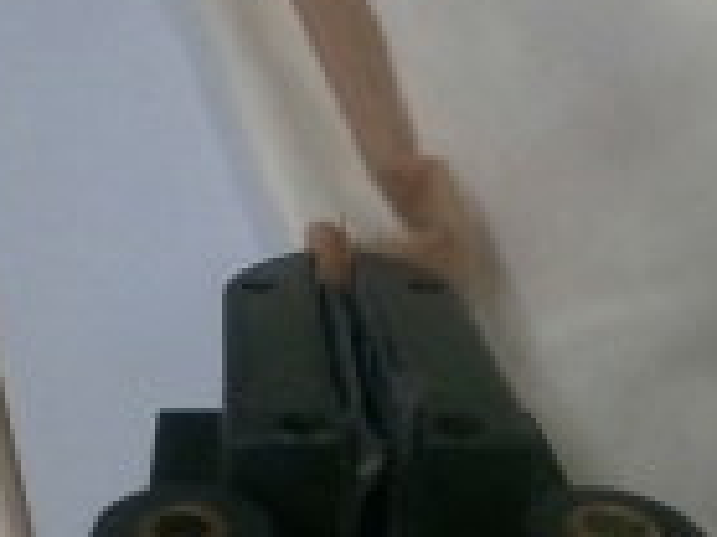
How far away does point [523, 49] sit from the point where this was shot?
Options: 16 mm | 33 mm | 143 mm | 68 mm
Answer:
143 mm
Is point [49, 116] nearer to the camera than point [332, 260], or the other way round?
Options: point [332, 260] | point [49, 116]
Answer:
point [332, 260]
Depth reading at point [136, 276]?
Options: 139 mm | 78 mm | 250 mm
Answer:
139 mm
how far apart point [105, 425] and point [332, 260]
Options: 39 mm | 85 mm | 8 mm | 18 mm
Answer:
39 mm
what depth is point [105, 425] at
Options: 131 mm | 249 mm | 473 mm
Answer:
131 mm
